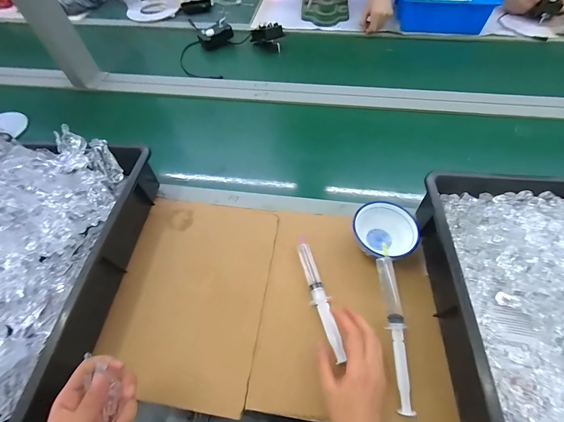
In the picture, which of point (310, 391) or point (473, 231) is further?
point (473, 231)

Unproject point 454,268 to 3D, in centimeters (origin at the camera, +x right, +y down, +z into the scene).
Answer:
(21.9, 7.3, 34.4)

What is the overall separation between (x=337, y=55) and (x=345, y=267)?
0.789 m

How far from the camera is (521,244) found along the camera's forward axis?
403 millimetres

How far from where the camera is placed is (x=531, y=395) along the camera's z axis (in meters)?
0.326

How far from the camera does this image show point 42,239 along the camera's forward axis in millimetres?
418

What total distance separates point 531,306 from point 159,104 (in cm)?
124.6

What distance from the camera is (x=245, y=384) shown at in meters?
0.354

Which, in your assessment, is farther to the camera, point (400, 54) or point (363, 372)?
point (400, 54)

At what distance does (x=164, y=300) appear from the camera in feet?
1.395

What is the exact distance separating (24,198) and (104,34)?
2.209 ft

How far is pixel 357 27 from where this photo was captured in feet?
3.072

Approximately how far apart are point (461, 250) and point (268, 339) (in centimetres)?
32.7

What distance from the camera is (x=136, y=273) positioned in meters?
0.442

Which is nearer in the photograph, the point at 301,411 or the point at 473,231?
the point at 301,411

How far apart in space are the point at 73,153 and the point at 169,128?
2.618 ft

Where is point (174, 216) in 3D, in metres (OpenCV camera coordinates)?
(-0.201, 0.010, 0.508)

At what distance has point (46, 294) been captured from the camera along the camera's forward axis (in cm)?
38.6

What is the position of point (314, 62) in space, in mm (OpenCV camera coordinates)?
(113, -509, 933)

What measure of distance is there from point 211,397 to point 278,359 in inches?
3.79

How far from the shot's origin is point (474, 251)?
423 millimetres

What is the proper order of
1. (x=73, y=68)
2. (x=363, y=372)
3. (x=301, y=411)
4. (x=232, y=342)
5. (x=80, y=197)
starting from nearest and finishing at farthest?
(x=363, y=372) → (x=301, y=411) → (x=232, y=342) → (x=80, y=197) → (x=73, y=68)

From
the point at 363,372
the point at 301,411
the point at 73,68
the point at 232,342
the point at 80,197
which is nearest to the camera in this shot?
the point at 363,372
